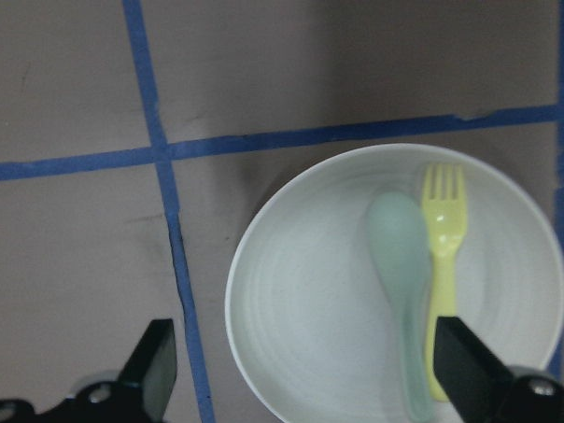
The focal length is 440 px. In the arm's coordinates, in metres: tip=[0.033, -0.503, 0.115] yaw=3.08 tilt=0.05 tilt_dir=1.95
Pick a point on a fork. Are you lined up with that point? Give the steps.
Fork: at (444, 191)
Spot straight below the gripper: (291, 240)
Gap right in the image ≈ 0.087 m
Gap up in the image ≈ 0.029 m
Image right, in the arm's axes = (cos(yaw), sin(yaw)) = (cos(3.08), sin(3.08)) = (-0.998, 0.062)
Image up, in the arm's axes = (-sin(yaw), cos(yaw)) = (-0.062, -0.998)
Move = gap right × image right + gap up × image up = 0.087 × (-0.998, 0.062) + 0.029 × (-0.062, -0.998) = (-0.089, -0.024) m
Target = tip + move = (0.033, -0.503) + (-0.089, -0.024) = (-0.056, -0.527) m
Distance to move = √((-0.089)² + (-0.024)²) = 0.092 m
Lined up (within 0.02 m)? 0.092 ≥ 0.02, so no
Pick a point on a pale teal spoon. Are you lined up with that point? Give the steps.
Pale teal spoon: at (397, 231)
Spot straight below the gripper: (291, 240)
Gap right in the image ≈ 0.064 m
Gap up in the image ≈ 0.004 m
Image right, in the arm's axes = (cos(yaw), sin(yaw)) = (cos(3.08), sin(3.08)) = (-0.998, 0.062)
Image up, in the arm's axes = (-sin(yaw), cos(yaw)) = (-0.062, -0.998)
Move = gap right × image right + gap up × image up = 0.064 × (-0.998, 0.062) + 0.004 × (-0.062, -0.998) = (-0.064, 0.000) m
Target = tip + move = (0.033, -0.503) + (-0.064, 0.000) = (-0.031, -0.503) m
Distance to move = √((-0.064)² + 0.000²) = 0.064 m
Lined up (within 0.02 m)? 0.064 ≥ 0.02, so no
